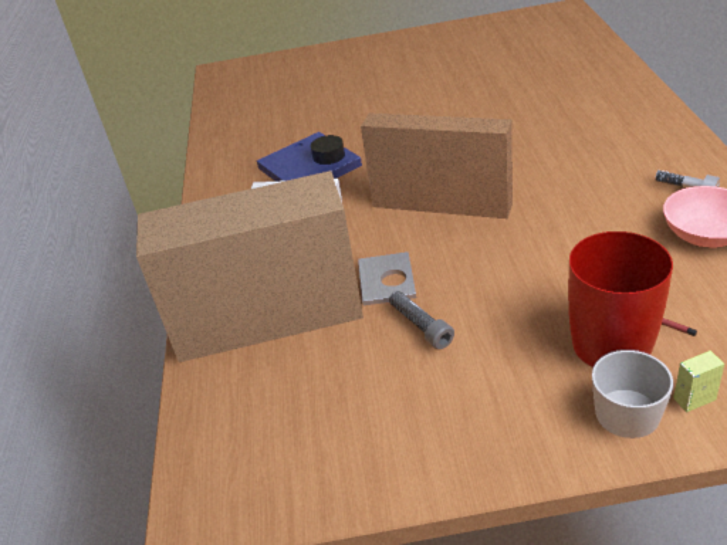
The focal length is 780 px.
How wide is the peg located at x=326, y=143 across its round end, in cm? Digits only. 5
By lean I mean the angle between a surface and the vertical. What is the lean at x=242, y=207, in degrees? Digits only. 90
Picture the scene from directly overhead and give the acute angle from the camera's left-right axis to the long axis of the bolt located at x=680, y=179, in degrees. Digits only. 36
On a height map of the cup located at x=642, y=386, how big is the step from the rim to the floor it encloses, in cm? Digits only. 5
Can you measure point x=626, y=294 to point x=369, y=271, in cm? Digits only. 35
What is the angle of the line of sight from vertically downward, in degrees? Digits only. 51
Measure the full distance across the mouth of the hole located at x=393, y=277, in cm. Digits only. 3
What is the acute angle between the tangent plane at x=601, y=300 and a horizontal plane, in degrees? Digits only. 90
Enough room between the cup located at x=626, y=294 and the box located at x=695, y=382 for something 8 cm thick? No.
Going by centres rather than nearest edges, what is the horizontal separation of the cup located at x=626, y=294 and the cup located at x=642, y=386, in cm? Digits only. 10
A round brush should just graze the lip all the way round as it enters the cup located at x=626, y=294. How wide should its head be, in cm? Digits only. 10
